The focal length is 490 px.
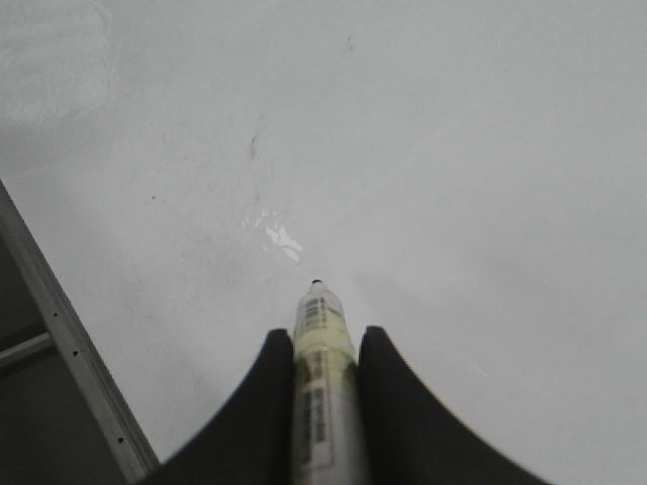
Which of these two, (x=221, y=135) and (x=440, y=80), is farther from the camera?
(x=221, y=135)

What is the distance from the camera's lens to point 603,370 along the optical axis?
170mm

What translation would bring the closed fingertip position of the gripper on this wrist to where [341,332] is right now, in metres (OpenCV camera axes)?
(0.002, -0.010, -0.012)

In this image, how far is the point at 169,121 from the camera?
0.31 metres

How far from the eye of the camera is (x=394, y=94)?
0.24m

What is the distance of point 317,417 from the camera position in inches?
3.28

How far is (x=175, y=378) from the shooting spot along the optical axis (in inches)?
10.11

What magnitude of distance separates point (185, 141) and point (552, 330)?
0.23m

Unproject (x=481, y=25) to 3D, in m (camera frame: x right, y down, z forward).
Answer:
(0.069, -0.093, 0.224)

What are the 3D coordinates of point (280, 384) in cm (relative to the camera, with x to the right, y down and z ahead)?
(-0.8, 2.7, 8.7)

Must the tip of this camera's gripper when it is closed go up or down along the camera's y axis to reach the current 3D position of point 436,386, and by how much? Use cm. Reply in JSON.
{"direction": "down", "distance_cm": 2.9}

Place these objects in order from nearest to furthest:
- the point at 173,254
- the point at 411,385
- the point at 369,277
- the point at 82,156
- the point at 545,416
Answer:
the point at 411,385, the point at 545,416, the point at 369,277, the point at 173,254, the point at 82,156

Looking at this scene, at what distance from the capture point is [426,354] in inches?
7.90

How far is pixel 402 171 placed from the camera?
0.23 m

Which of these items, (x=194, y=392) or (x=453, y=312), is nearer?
(x=453, y=312)

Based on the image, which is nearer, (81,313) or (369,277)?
(369,277)

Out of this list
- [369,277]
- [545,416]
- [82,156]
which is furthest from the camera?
[82,156]

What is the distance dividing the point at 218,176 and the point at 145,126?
81mm

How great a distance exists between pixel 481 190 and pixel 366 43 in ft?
0.34

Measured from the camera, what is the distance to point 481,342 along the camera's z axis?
7.54 inches

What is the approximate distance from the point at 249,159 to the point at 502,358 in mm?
164

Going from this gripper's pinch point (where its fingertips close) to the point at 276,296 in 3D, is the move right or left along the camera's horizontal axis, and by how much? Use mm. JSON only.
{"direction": "left", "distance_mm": 26}

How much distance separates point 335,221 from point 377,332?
0.13 m

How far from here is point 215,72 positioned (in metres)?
0.30

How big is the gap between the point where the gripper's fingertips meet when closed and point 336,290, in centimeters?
11.0

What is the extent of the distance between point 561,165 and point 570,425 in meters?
0.10

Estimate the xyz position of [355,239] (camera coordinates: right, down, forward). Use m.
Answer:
(0.013, 0.004, 0.229)
